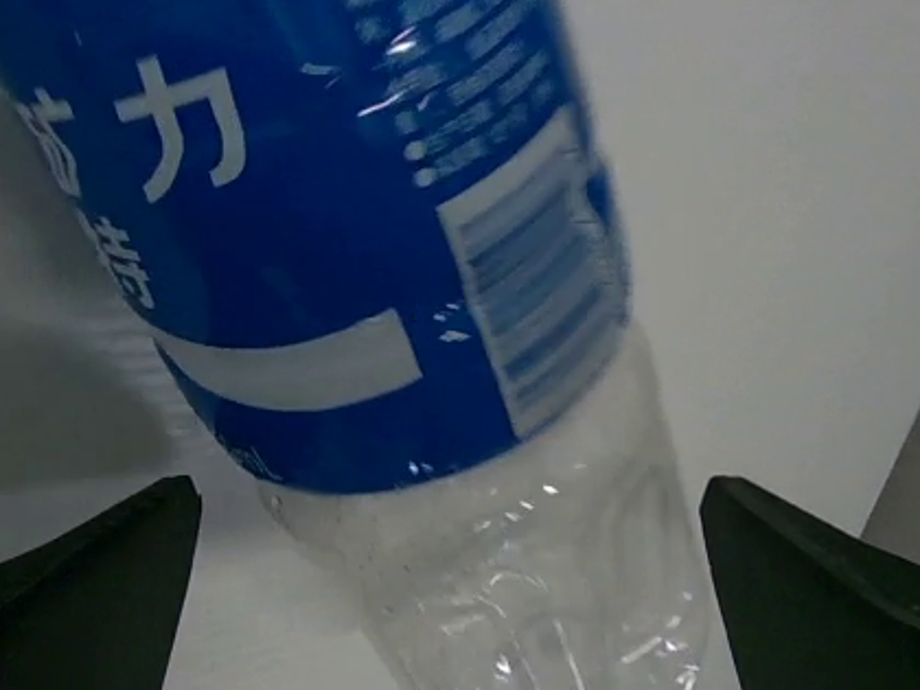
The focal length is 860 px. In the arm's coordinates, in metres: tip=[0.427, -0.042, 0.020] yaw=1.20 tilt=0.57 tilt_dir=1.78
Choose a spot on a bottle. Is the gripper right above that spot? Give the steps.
Bottle: pixel (279, 53)
Where the gripper would land: (372, 408)
Offset right in the image ≈ -0.031 m
Offset up in the image ≈ 0.081 m
Image right, in the arm's axes = (cos(yaw), sin(yaw)) = (cos(1.20), sin(1.20)) = (0.362, 0.932)
Image up, in the arm's axes = (-sin(yaw), cos(yaw)) = (-0.932, 0.362)
Move = offset right × image right + offset up × image up = -0.031 × (0.362, 0.932) + 0.081 × (-0.932, 0.362) = (-0.087, 0.000) m
Target = tip + move = (0.427, -0.042) + (-0.087, 0.000) = (0.340, -0.042) m
Distance to move = √((-0.087)² + 0.000²) = 0.087 m
Lined up (within 0.02 m)? 0.087 ≥ 0.02, so no
